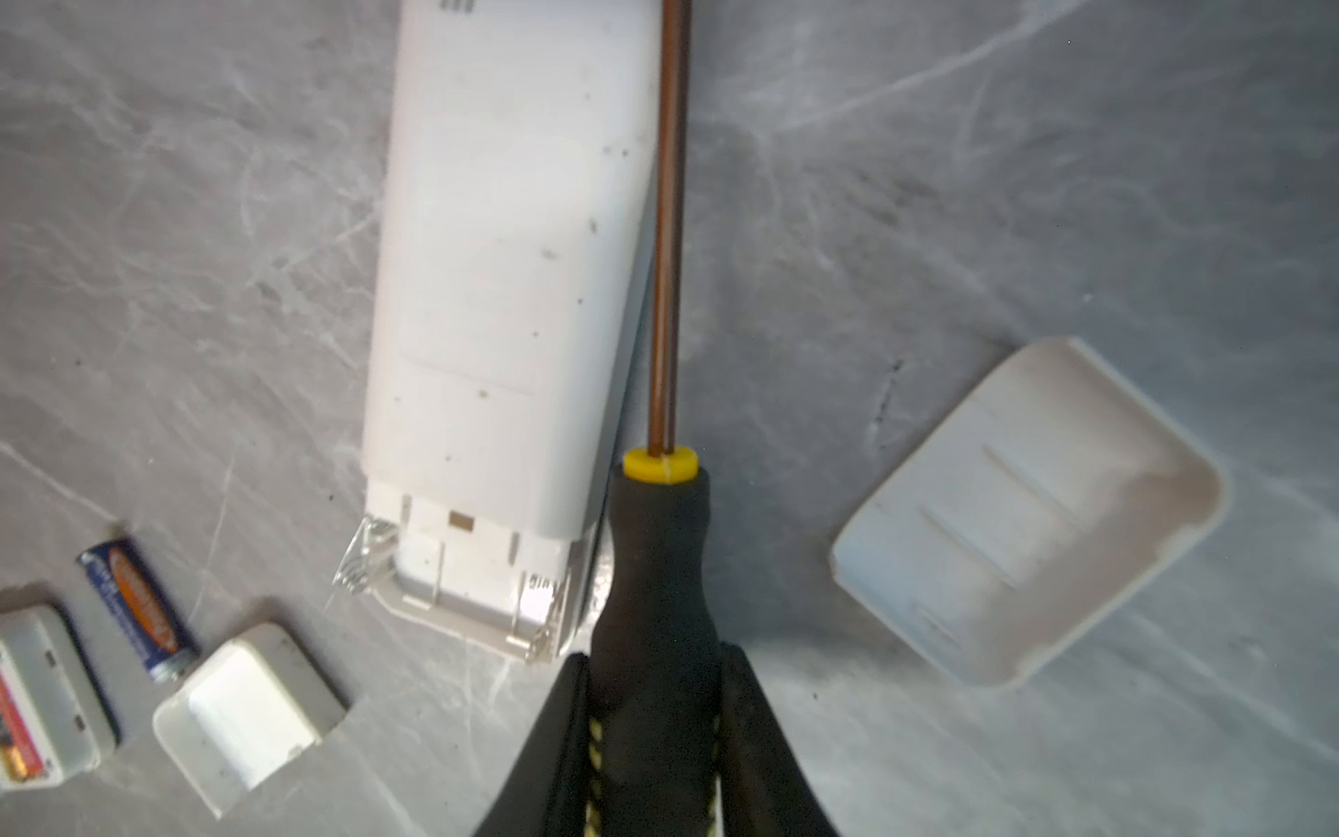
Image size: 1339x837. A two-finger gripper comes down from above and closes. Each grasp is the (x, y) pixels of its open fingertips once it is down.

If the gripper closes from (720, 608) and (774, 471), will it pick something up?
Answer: No

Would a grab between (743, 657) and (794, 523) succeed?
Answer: No

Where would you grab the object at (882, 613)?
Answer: [[861, 668], [948, 584]]

